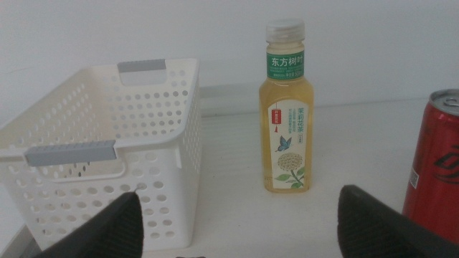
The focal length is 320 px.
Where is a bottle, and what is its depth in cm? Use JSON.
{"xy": [285, 89], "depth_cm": 34.0}
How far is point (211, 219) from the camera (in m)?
0.380
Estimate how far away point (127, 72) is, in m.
0.495
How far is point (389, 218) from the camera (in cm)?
9.0
